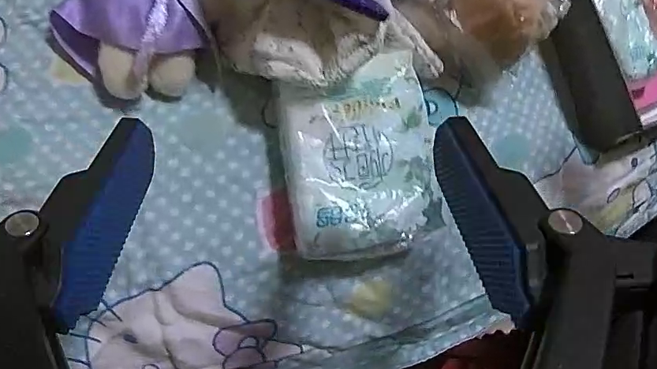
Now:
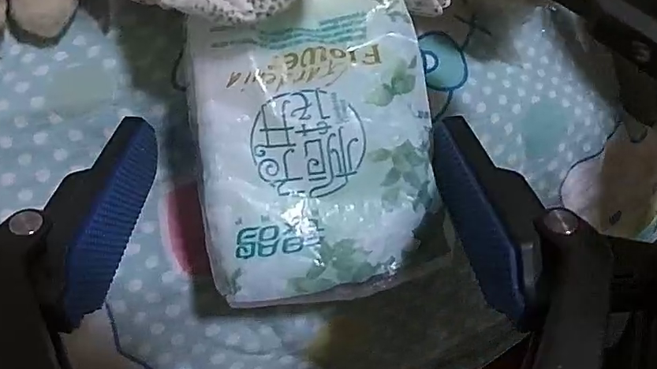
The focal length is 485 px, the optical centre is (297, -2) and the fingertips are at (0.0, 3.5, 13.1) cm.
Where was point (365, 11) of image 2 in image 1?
[390, 77]
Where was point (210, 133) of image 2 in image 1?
[299, 151]
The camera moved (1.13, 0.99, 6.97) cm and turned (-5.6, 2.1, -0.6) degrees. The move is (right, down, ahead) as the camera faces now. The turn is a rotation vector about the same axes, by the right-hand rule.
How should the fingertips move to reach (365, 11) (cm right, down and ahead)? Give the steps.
Match in image 1: (390, 77)
Lens distortion: too large to triangulate
Estimated depth ≈ 11.3 cm
Right of the camera = (x − centre x) × depth / focal length = (365 − 297) × 11.3 / 485 = 1.6 cm
Down from the camera = (y − centre y) × depth / focal length = (11 − (-2)) × 11.3 / 485 = 0.3 cm
Offset = (right, down, depth) − fingertips = (1.6, 0.3, 11.3) − (0.0, 3.5, 13.1) = (1.6, -3.2, -1.8) cm
Would the fingertips close on that exact spot? no
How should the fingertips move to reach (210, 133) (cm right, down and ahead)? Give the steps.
Match in image 1: (299, 151)
Lens distortion: small
Corrected for the turn = (299, 151) rotated by (5.6, -2.1, 0.6) degrees = (280, 100)
Disparity in x = 280 − 210 = 70 px
Pixels from centre = 280 − 297 = -17 px
Depth = (focal length × move right − pixels from centre × move ahead) / disparity = (485 × 1.13 − (-17) × 6.97) / 70 = (548.05 − (-118.49)) / 70 = 666.54 / 70 = 9.5 cm
Right of the camera ≈ -1.8 cm
Down from the camera ≈ 2.8 cm
Offset = (right, down, depth) − fingertips = (-1.8, 2.8, 9.5) − (0.0, 3.5, 13.1) = (-1.8, -0.7, -3.6) cm
Would the fingertips close on that exact spot? maybe
